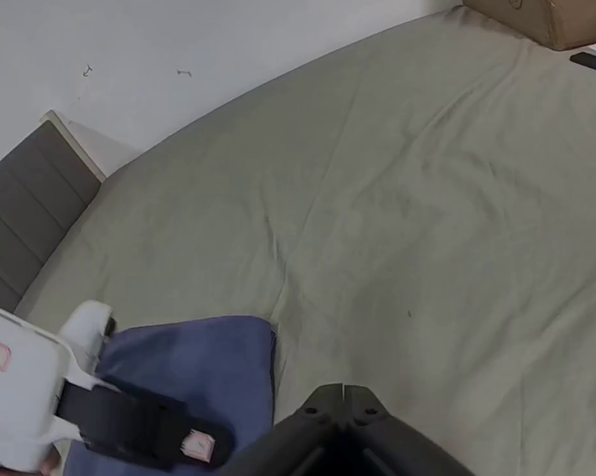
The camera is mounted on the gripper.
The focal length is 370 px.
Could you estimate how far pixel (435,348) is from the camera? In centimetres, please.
24.7

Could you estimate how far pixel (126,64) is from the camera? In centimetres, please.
113.0

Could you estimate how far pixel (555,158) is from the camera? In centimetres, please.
30.6

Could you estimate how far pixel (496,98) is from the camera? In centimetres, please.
42.9

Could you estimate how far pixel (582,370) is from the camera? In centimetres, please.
17.6

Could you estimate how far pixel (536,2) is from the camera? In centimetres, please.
45.3

